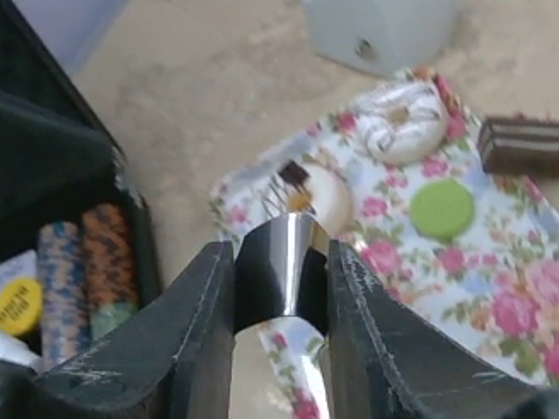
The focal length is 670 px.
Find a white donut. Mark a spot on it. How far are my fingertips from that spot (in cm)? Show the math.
Where the fingertips would meet: at (281, 258), depth ~ 14.9 cm
White donut: at (401, 125), depth ~ 49.3 cm
Ahead = object depth - fingertip depth = 49.3 - 14.9 = 34.4 cm
Right of the fingertips ~ 8.5 cm
Down from the fingertips ~ -5.6 cm
Straight-line distance = sqrt(ahead**2 + right**2 + down**2) = sqrt(34.4**2 + 8.5**2 + (-5.6)**2) = 35.9 cm
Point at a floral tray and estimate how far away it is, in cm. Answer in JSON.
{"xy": [518, 290], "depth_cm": 42.8}
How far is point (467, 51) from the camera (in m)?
0.546
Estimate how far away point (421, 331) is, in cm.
9.4
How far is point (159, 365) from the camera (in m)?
0.080
